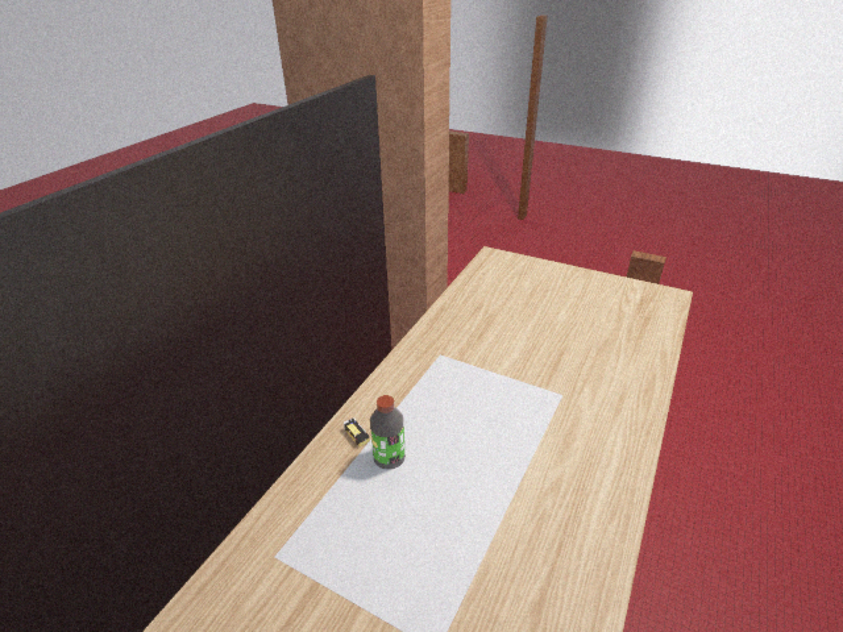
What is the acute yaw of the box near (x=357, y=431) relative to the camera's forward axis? 35 deg
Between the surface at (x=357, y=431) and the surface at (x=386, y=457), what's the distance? 9.7 cm
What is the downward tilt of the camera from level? 35 deg
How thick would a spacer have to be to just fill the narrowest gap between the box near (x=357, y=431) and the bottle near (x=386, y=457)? 2.4 cm
